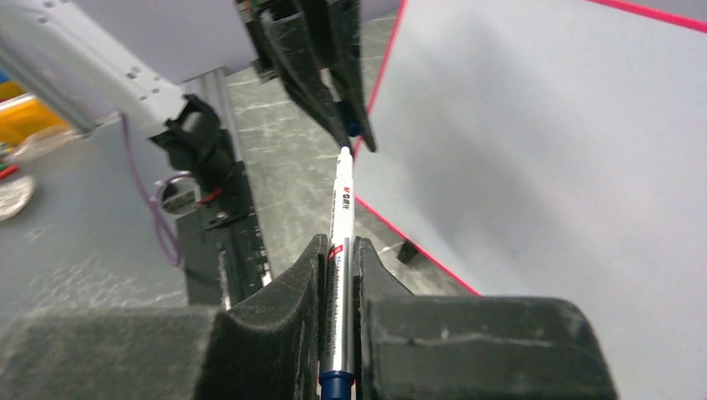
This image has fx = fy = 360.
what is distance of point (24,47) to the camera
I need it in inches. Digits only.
23.8
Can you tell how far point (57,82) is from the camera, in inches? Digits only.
26.1
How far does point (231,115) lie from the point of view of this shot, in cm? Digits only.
68.1
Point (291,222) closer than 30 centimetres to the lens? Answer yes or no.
No
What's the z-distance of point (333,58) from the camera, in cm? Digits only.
23.9
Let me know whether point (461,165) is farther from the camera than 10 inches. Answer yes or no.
Yes
